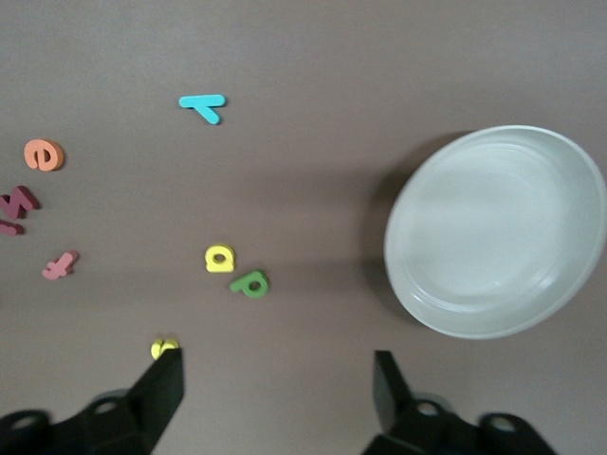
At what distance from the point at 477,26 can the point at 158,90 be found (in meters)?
0.259

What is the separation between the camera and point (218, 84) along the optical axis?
0.957 feet

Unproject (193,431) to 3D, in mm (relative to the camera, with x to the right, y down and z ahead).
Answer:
(-123, 222, 399)

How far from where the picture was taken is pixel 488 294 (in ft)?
1.175

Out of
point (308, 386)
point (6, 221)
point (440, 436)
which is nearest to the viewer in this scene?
point (440, 436)

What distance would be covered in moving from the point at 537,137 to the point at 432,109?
0.288 feet

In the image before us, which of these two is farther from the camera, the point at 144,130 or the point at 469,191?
the point at 469,191

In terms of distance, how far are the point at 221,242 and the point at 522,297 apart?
29.5cm

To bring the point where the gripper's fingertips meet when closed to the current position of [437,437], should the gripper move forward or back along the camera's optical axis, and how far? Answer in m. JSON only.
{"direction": "back", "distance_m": 0.067}

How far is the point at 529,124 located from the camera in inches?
12.44

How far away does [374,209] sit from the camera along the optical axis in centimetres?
33.1

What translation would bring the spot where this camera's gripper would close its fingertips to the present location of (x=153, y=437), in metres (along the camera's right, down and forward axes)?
(-0.041, 0.010, -0.042)

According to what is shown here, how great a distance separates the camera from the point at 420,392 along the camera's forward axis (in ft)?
1.311

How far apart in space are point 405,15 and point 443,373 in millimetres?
347

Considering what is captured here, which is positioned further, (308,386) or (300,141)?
(308,386)

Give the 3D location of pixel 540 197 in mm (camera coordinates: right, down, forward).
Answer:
(212, -28, 330)

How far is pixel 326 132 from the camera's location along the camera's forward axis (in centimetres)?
30.8

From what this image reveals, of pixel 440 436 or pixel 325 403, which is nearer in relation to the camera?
pixel 440 436

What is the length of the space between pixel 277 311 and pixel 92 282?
174mm

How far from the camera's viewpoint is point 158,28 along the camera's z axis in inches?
10.90

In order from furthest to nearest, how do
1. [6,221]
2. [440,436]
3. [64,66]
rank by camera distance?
[6,221] → [64,66] → [440,436]

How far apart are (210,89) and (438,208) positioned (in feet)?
0.717

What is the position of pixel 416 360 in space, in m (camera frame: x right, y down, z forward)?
(0.117, 0.139, 0.386)

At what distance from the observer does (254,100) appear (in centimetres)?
29.7

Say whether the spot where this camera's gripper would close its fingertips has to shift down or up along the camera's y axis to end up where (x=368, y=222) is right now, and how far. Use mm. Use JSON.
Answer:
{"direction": "up", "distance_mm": 66}

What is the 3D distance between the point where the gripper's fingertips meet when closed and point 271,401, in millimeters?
262

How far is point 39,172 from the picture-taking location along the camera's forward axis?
11.96 inches
